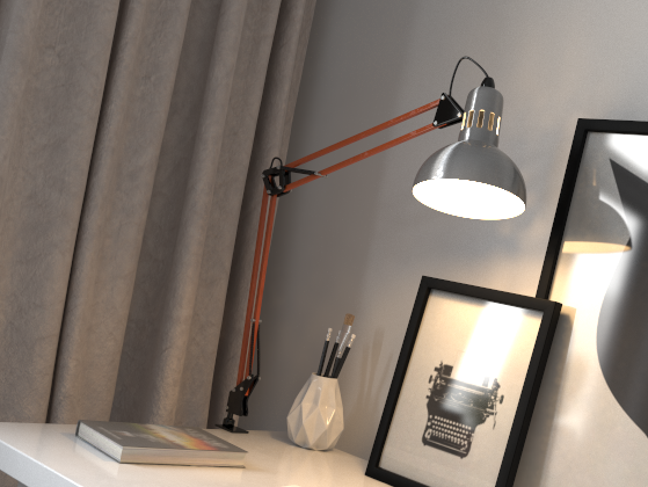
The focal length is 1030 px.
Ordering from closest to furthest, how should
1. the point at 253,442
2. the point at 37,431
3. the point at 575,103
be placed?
the point at 37,431
the point at 575,103
the point at 253,442

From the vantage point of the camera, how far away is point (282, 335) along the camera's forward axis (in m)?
2.03

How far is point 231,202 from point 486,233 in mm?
503

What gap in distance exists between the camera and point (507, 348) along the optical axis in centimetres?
154

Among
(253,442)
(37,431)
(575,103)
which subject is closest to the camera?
(37,431)

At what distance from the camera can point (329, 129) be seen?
6.65 ft

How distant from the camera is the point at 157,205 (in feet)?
6.27

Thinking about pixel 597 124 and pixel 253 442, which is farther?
pixel 253 442

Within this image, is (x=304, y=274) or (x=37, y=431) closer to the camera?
(x=37, y=431)

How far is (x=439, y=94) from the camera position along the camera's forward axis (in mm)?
1836

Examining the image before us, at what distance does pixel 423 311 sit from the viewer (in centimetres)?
167

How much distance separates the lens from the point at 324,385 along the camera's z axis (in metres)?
1.78

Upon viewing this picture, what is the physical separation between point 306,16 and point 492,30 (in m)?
0.41

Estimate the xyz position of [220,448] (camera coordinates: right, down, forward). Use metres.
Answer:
(-0.15, 0.30, 1.51)

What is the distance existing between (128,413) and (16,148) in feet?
1.74

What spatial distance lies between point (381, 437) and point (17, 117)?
76 cm

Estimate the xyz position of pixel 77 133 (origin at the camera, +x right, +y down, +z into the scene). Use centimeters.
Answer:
(-41, -18, 170)

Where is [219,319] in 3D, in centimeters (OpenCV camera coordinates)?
(-20, 14, 194)

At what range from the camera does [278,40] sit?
6.58 ft

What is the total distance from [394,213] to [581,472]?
2.03 feet

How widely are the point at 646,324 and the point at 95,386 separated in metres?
0.92

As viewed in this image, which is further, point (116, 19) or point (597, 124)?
point (116, 19)

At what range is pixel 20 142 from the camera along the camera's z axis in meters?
1.67
